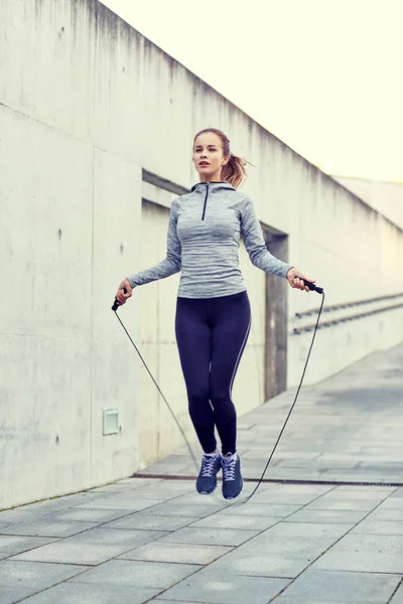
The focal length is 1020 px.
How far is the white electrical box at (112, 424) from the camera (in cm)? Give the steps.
Endpoints: (111, 409), (111, 435)
Real size: about 23.1 cm
Apparent size = 435 - 409 = 26 px
Depth = focal length * real size / apparent size = 1020 * 23.1 / 26 = 906.2 cm
